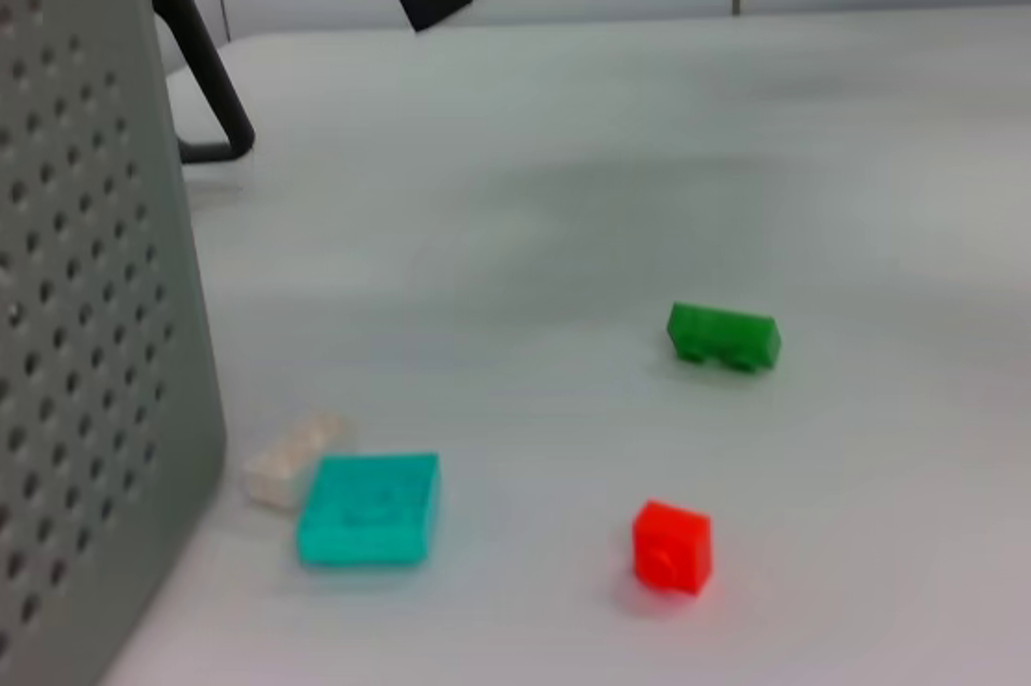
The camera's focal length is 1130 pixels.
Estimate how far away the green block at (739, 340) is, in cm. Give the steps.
Physical span ≈ 3.3 cm
Edge pixels: (669, 330), (779, 347)
Span in the image = sqrt((779 - 669)^2 + (347 - 330)^2) = 111 px
Distance from the camera = focal length * physical span / span in the image = 1130 * 3.3 / 111 = 33.6 cm
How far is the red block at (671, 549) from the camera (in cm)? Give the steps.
Physical span ≈ 1.8 cm
Edge pixels: (666, 588), (677, 509)
Span in the image = sqrt((677 - 666)^2 + (588 - 509)^2) = 80 px
Distance from the camera = focal length * physical span / span in the image = 1130 * 1.8 / 80 = 25.4 cm
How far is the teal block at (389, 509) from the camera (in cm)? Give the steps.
Physical span ≈ 3.3 cm
Edge pixels: (305, 509), (436, 509)
Span in the image = 436 - 305 = 131 px
Distance from the camera = focal length * physical span / span in the image = 1130 * 3.3 / 131 = 28.5 cm
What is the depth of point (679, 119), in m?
0.579
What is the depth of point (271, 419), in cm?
35.0
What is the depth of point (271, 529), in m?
0.299
